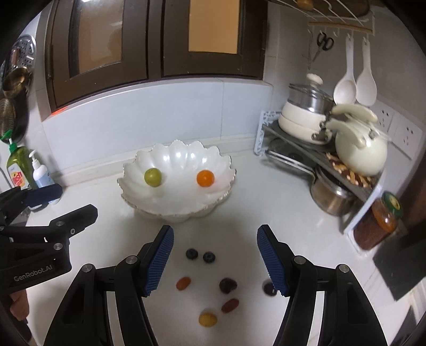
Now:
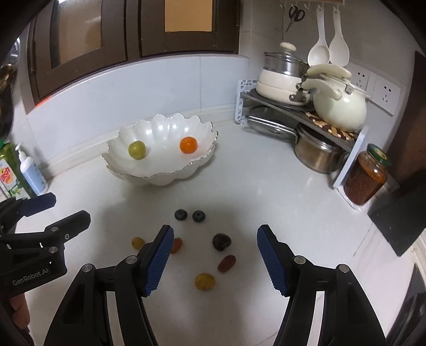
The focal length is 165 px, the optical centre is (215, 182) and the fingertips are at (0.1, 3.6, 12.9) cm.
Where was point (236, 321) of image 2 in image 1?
out of view
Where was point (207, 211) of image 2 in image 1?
[217, 252]
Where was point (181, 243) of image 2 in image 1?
[190, 282]
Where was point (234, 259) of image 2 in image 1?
[237, 302]
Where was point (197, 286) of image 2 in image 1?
[200, 323]
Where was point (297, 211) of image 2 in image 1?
[304, 250]
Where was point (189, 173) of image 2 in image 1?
[204, 213]
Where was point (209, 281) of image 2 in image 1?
[212, 320]
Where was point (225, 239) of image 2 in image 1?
[231, 283]
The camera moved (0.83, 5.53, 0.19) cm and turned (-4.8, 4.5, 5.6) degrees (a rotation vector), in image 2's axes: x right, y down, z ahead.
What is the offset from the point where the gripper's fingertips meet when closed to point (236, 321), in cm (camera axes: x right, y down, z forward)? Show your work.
In image 1: out of view, so can't triangulate
Estimated depth ≈ 16.6 cm
Right of the camera ≈ 3.0 cm
Down from the camera ≈ 19.2 cm
Offset = (right, down, depth) - fingertips = (3.0, 19.2, 16.6) - (0.1, 3.6, 12.9) = (2.9, 15.6, 3.7) cm
Is that point where the fingertips would close? no
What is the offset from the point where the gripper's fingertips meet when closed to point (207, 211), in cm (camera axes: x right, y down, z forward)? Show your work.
In image 1: (217, 252)
Lens distortion: too large to triangulate
Estimated depth ≈ 30.4 cm
Right of the camera = (x - centre x) · depth / focal length = (207 - 215) · 30.4 / 165 = -1.5 cm
Down from the camera = (y - centre y) · depth / focal length = (211 - 182) · 30.4 / 165 = 5.3 cm
Offset = (right, down, depth) - fingertips = (-1.5, 5.3, 30.4) - (0.1, 3.6, 12.9) = (-1.6, 1.7, 17.5) cm
Is that point where the fingertips would close? no
